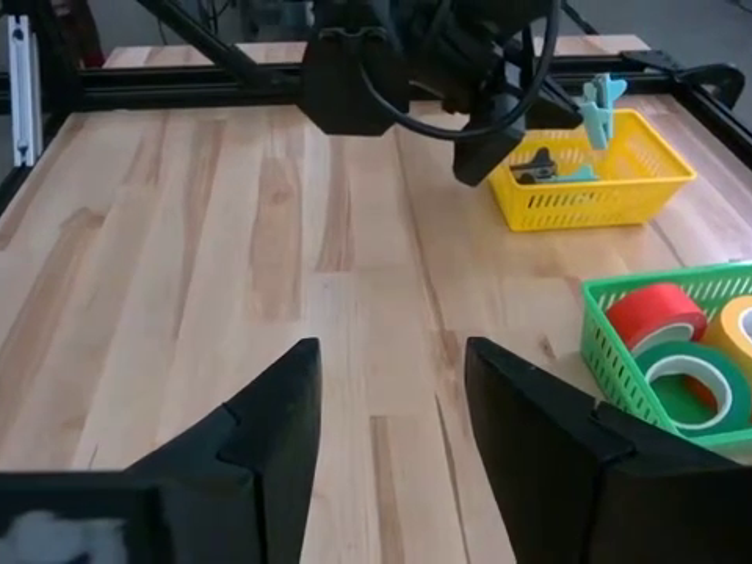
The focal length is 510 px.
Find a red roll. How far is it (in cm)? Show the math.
Pixel: (657, 315)
Opposite edges: (648, 285), (662, 342)
Size in the image = √((662 - 648)² + (342 - 285)²) = 59 px
True size ≈ 3.4 cm
Distance from the camera = focal length · true size / size in the image = 510 · 3.4 / 59 = 29.4 cm
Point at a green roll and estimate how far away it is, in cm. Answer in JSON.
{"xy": [674, 359], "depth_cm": 29.9}
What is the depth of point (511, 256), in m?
0.420
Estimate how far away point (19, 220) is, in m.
0.453
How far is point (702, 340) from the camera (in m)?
0.316
